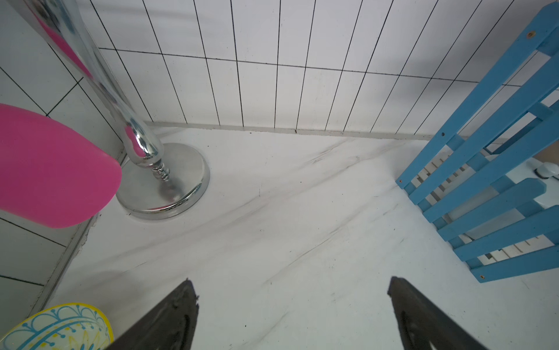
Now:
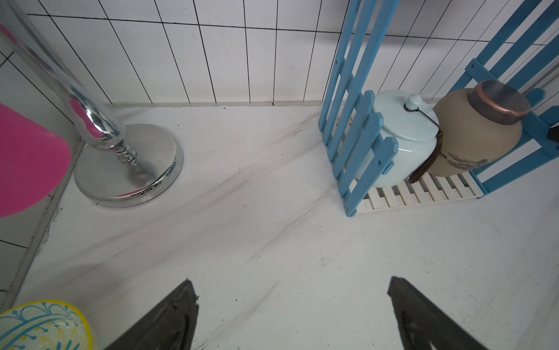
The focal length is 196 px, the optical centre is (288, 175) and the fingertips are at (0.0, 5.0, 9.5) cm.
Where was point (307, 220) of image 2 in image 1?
[320, 252]
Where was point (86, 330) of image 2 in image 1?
[108, 336]
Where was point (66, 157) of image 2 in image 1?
[116, 177]
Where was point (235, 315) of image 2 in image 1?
[243, 342]
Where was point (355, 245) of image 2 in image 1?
[368, 284]
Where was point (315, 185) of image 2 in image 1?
[330, 216]
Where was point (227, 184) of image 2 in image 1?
[247, 206]
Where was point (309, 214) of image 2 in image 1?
[323, 245]
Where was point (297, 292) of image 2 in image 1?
[305, 326]
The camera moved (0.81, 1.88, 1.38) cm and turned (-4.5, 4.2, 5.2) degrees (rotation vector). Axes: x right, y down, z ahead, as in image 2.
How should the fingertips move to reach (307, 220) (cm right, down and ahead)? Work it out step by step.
Match in image 1: (320, 252)
Lens distortion: small, but non-square pixels can throw off triangulation
Estimated depth ≈ 32.0 cm
Right of the camera ≈ 3.1 cm
Down from the camera ≈ 6.9 cm
Offset = (right, down, depth) - fingertips = (3.1, 6.9, 32.0) - (0.0, 5.0, 9.5) = (3.1, 1.9, 22.5) cm
If I closed now, would that point be between the fingertips? no
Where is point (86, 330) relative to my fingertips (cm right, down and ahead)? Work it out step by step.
Match in image 1: (108, 336)
Lens distortion: small, but non-square pixels can throw off triangulation
Estimated depth ≈ 20.2 cm
Right of the camera ≈ -20.9 cm
Down from the camera ≈ 14.9 cm
Offset = (right, down, depth) - fingertips = (-20.9, 14.9, 20.2) - (0.0, 5.0, 9.5) = (-20.9, 9.9, 10.7) cm
If I closed now, would that point be between the fingertips? no
